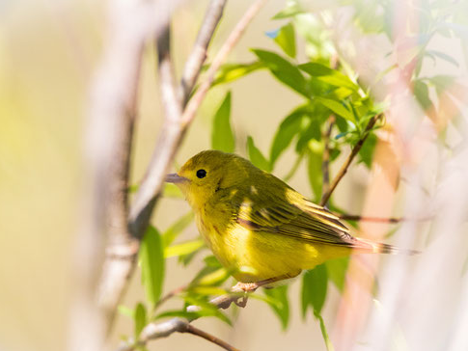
how wide would u say the bird at x=261, y=220 is
Use cm. Leave out the unit.
5.0

